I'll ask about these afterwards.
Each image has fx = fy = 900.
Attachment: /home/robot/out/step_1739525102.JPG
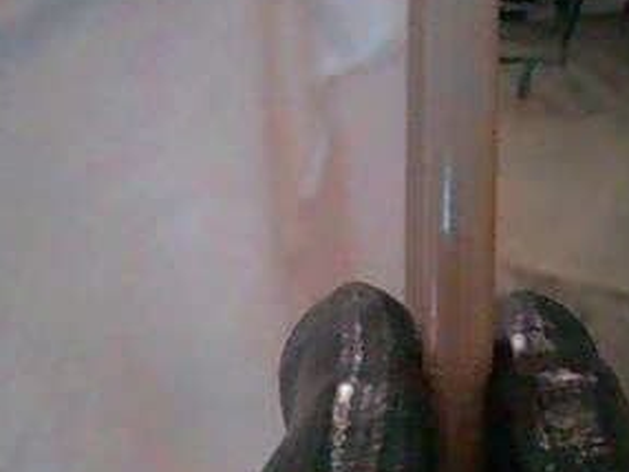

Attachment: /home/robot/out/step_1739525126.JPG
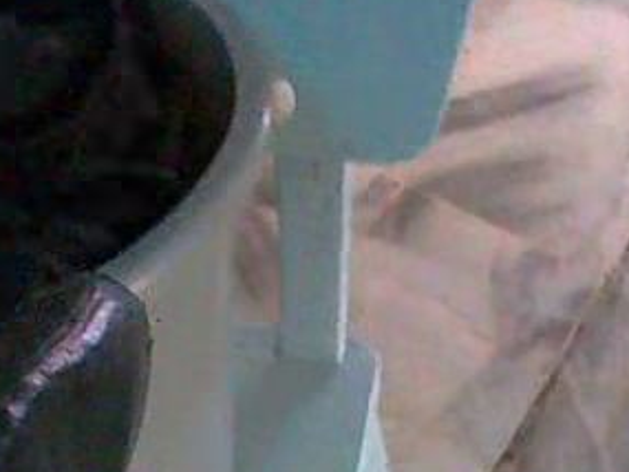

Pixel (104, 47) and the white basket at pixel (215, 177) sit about 0.057 meters from each other.
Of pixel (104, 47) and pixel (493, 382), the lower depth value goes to pixel (104, 47).
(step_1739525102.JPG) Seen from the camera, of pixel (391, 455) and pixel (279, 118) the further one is pixel (279, 118).
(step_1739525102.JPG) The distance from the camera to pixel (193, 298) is 0.278 meters.
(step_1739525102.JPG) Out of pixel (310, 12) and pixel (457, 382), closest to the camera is pixel (457, 382).
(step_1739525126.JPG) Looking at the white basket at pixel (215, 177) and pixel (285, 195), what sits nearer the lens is the white basket at pixel (215, 177).
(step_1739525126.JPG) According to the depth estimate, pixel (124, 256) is 0.290 meters from the camera.
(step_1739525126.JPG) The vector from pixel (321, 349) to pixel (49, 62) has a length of 0.405 meters.
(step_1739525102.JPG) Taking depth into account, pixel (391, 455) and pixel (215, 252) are 0.216 meters apart.
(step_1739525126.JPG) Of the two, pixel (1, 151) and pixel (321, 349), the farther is pixel (321, 349).
